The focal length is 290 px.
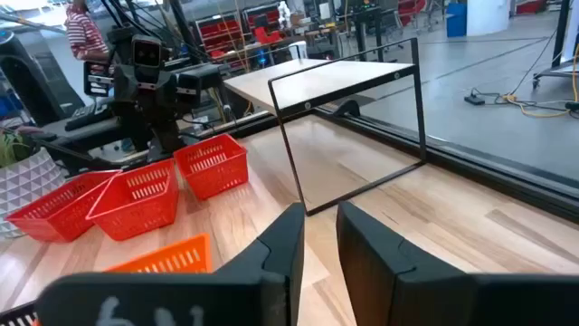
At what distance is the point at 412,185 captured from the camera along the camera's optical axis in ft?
1.302

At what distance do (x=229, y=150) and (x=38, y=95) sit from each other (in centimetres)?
111.1

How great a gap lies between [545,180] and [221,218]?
0.400 meters

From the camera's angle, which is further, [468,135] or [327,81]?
[468,135]

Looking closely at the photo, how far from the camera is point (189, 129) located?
2.615ft

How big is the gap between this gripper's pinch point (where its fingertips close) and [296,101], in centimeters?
24.2

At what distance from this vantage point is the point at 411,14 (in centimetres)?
416.5

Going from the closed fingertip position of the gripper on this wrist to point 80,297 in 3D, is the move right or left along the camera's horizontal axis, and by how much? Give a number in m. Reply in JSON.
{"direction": "left", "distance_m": 0.036}

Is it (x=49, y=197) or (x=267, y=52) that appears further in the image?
(x=267, y=52)

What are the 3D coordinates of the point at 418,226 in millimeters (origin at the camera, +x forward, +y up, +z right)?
(324, -68, 139)

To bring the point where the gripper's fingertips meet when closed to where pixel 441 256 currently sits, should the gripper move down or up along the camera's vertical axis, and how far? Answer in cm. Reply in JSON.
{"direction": "down", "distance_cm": 7.0}

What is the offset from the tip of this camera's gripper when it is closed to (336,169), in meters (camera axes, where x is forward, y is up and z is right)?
(0.372, 0.011, 0.062)

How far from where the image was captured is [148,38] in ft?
1.653

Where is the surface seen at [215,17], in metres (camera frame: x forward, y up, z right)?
(2.890, 1.451, -0.759)

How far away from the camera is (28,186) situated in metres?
0.519

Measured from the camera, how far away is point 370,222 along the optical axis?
3.39 inches

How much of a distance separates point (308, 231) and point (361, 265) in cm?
28.9

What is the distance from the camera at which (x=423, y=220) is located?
0.331 meters

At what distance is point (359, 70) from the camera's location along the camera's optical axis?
0.402 metres

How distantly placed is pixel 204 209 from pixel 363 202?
0.241m

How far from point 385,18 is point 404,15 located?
0.489m

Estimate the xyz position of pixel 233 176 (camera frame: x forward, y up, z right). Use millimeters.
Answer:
(499, -19, -99)

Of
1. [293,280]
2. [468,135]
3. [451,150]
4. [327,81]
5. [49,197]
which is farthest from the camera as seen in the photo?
[468,135]

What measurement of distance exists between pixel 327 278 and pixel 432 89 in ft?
12.276

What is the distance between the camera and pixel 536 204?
312 millimetres

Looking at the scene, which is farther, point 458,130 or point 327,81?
point 458,130

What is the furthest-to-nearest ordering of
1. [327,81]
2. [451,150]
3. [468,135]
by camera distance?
[468,135], [451,150], [327,81]
